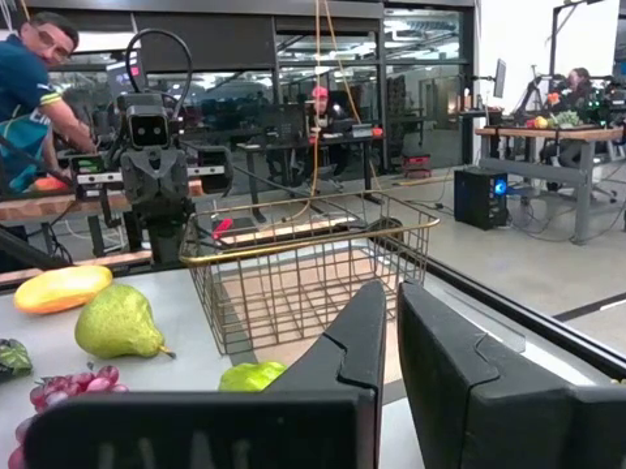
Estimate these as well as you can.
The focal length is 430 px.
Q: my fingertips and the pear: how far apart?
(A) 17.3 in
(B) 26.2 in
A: (A)
